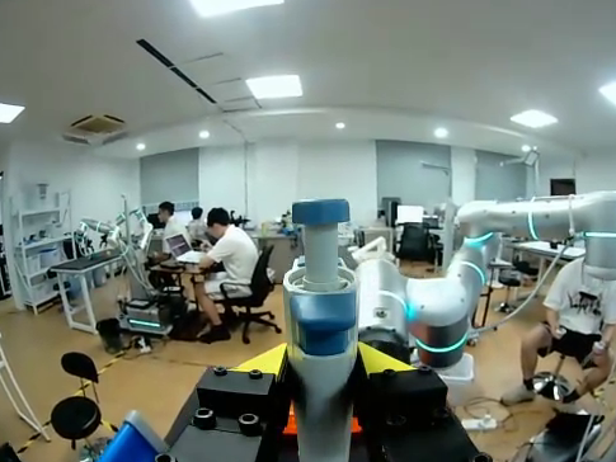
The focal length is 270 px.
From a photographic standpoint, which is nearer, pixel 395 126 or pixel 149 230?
pixel 149 230

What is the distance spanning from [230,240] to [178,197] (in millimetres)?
3773

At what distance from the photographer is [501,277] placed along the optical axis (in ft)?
9.678

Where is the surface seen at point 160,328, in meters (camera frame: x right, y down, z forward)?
(-1.432, 0.914, 2.201)

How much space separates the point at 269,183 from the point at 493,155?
514.7cm

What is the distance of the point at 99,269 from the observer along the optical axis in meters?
3.806

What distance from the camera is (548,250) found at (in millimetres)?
2136

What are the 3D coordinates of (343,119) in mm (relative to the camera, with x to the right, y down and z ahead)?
(540, -1743, 3943)

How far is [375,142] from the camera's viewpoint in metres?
5.204

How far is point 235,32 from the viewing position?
1.639 metres

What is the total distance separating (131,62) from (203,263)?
2.010 metres

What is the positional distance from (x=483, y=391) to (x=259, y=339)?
1.954m

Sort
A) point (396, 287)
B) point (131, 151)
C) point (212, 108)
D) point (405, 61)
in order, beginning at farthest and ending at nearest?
point (131, 151), point (212, 108), point (405, 61), point (396, 287)

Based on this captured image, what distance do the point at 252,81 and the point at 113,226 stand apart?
2.070 meters

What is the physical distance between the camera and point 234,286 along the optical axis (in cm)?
231.2

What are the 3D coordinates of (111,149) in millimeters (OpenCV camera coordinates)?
(-3745, -1601, 3951)

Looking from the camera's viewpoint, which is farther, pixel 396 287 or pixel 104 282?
pixel 104 282

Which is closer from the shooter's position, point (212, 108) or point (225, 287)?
point (225, 287)

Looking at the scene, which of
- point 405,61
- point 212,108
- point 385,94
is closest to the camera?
point 405,61

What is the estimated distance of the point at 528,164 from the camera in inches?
130.62

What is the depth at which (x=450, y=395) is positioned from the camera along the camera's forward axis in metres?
1.254

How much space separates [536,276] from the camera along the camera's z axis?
10.658 feet

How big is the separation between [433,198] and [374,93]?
310.9 cm
